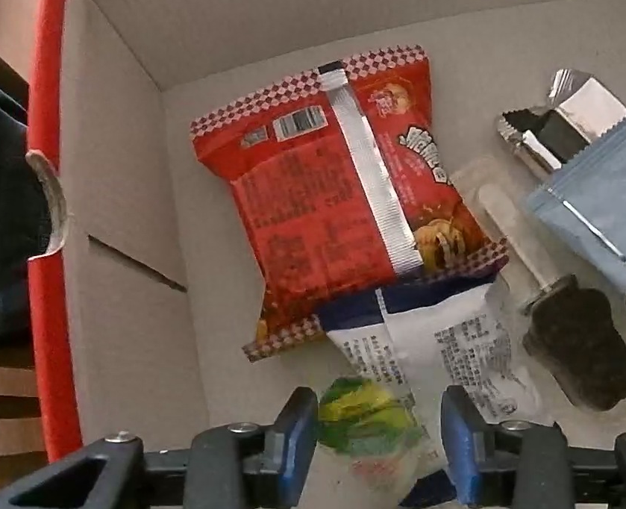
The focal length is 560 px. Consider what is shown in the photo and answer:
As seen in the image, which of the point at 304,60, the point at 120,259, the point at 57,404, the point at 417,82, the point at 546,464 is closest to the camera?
the point at 546,464

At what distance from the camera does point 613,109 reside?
0.195m

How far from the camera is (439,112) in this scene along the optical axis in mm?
228

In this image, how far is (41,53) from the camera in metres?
0.144

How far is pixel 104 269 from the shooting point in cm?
15.5

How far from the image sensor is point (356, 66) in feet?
0.712

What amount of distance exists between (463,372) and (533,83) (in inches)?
5.17

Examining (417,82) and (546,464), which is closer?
(546,464)

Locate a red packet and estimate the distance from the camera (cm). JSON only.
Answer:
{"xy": [342, 189], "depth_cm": 19.4}

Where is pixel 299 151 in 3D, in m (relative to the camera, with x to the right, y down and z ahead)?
(-0.005, -0.037, 0.200)

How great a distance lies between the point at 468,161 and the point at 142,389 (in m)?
0.152

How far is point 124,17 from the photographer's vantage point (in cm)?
20.0

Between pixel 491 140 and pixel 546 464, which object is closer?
pixel 546 464

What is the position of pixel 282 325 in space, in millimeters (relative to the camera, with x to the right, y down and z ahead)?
(-11, 24, 192)

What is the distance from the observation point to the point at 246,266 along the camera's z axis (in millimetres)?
227

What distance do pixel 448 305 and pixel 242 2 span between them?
0.144 metres

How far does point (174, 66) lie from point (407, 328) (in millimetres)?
153

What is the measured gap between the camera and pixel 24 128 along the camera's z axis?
490 mm
